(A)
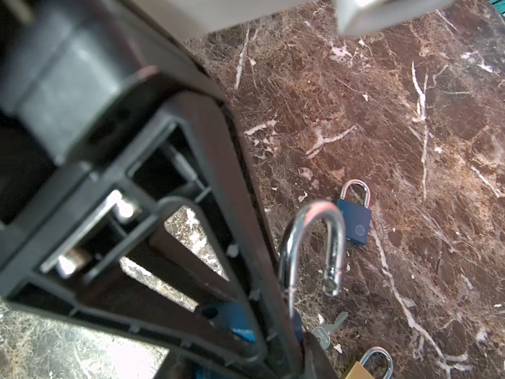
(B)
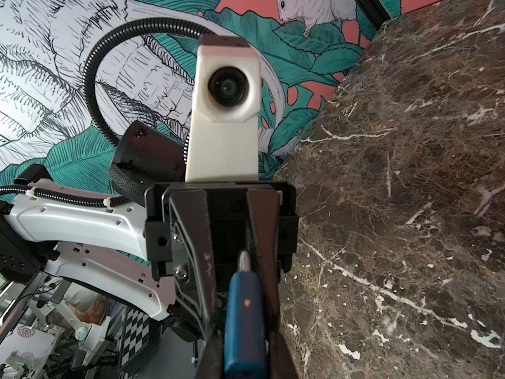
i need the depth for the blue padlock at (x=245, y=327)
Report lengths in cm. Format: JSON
{"estimate_cm": 7.9}
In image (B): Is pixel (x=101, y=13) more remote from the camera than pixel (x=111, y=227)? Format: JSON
{"estimate": true}
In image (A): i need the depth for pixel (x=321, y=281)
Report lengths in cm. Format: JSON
{"estimate_cm": 25.9}
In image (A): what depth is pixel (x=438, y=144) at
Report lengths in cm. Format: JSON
{"estimate_cm": 31.8}
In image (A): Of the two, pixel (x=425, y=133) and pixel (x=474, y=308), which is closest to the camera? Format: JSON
{"estimate": "pixel (x=474, y=308)"}
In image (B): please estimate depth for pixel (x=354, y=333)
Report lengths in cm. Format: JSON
{"estimate_cm": 32.6}
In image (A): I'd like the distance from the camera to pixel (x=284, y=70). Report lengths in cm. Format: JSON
{"estimate_cm": 32.4}
